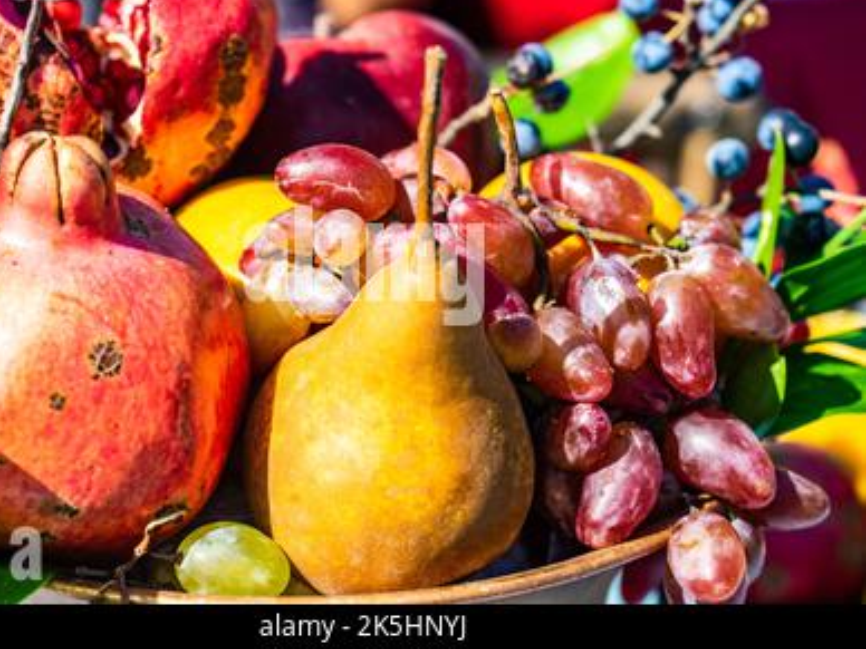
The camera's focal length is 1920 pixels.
the pear near (393, 440) depth value (inches): 17.1
the twig near (518, 188) distance to camera (inches): 19.4
depth of the green grape near (231, 563) (inches): 17.2
the red grape bunch near (576, 342) z distance from camera (inches): 18.1
the green leaf near (771, 208) to the spot at pixel (510, 324) depth separation (inches): 3.9
the red apple near (367, 92) distance from lens (inches): 22.5
